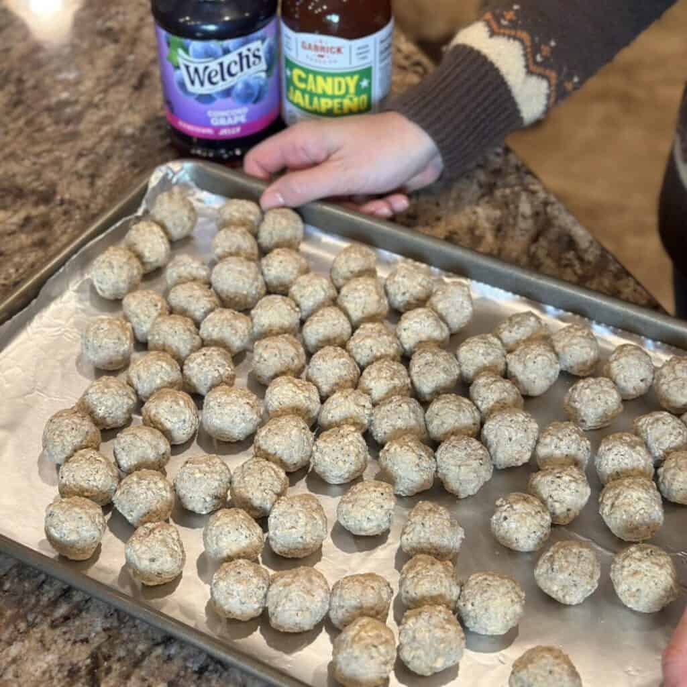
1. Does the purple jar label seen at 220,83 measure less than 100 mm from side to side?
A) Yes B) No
A) Yes
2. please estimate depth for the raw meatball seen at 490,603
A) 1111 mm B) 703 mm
B) 703 mm
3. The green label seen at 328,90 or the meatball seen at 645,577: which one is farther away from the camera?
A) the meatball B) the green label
B) the green label
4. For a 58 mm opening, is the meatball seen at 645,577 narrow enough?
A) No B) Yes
B) Yes
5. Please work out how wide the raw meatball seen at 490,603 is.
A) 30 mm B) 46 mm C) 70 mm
A) 30 mm
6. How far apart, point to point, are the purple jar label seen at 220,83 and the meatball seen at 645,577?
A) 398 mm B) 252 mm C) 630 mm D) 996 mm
A) 398 mm
